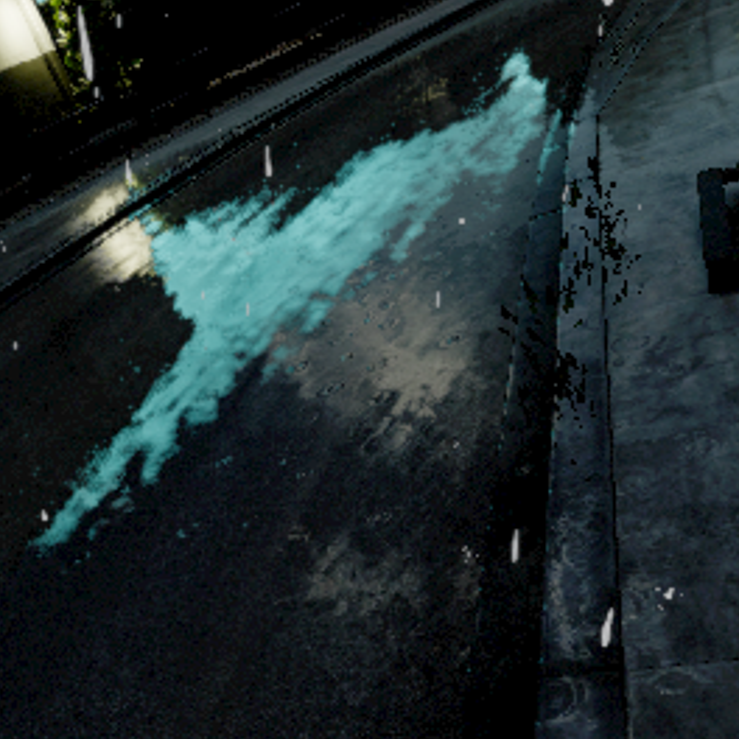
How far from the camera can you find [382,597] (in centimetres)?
493

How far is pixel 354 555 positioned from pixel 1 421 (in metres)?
6.91

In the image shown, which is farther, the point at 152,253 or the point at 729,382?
the point at 152,253

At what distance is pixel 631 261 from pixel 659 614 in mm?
3912

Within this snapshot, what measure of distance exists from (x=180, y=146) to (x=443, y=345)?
2205 cm

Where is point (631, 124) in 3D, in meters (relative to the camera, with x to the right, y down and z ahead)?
(2.87, -2.64, 10.84)

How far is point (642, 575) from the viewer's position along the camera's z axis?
158 inches

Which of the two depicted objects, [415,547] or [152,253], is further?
[152,253]

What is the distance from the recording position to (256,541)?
5957 mm

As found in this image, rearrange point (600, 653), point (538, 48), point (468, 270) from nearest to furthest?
point (600, 653) < point (468, 270) < point (538, 48)

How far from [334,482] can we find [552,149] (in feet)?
23.2

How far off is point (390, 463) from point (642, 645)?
2.88 meters

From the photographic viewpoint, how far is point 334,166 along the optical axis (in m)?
17.0

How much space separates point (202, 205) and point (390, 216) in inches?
297

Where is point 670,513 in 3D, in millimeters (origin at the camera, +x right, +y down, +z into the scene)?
(1414, 709, 4336)

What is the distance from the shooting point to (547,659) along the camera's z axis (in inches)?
145

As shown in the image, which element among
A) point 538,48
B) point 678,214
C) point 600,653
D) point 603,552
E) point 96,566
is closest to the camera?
point 600,653

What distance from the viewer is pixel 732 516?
417 centimetres

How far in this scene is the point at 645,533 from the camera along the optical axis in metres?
4.26

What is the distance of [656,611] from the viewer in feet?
12.4

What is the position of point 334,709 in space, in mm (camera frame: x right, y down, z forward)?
(-174, 1687, 4230)

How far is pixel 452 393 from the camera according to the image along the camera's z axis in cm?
695
